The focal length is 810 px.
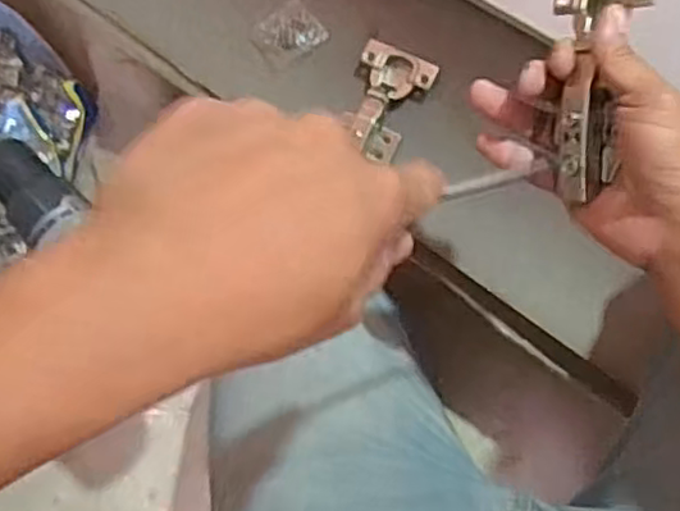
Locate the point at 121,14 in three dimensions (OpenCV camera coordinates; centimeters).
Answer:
(-17.3, -19.7, 72.8)

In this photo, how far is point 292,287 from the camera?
25.2 centimetres

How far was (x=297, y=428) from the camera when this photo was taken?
0.540m

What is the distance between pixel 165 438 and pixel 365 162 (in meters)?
0.593

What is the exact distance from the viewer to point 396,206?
271 mm

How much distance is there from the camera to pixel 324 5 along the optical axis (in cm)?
67.9

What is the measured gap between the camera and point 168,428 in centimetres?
80.1

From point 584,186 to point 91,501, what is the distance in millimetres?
591

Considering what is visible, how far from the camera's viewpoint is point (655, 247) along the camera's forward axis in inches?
14.81

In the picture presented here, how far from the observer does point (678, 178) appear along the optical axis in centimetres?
36.0

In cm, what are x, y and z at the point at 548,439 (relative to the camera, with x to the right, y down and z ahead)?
(18.0, 15.9, 67.5)

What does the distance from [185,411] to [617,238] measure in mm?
518

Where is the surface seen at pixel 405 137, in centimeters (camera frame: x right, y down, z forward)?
(5.4, -9.2, 64.4)

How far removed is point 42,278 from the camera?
237 mm

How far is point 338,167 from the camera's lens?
267 millimetres

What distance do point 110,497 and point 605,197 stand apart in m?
0.582
